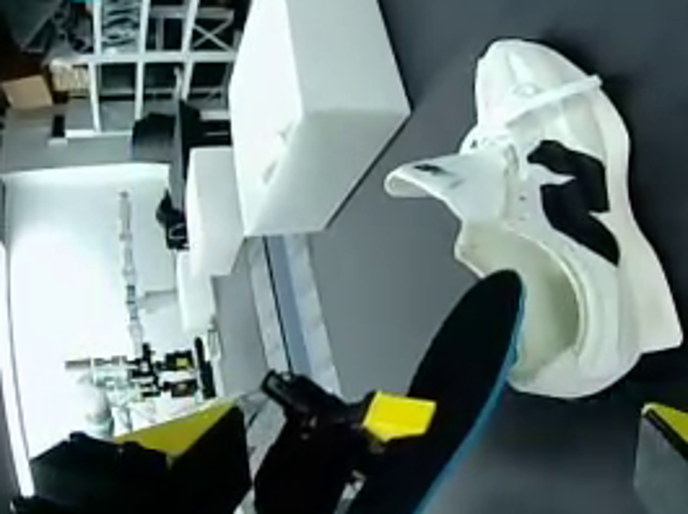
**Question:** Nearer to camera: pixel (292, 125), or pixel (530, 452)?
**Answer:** pixel (530, 452)

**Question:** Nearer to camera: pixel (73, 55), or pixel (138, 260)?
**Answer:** pixel (73, 55)

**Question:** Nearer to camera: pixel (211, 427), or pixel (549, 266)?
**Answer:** pixel (211, 427)

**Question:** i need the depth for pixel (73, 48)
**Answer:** 352.7 centimeters

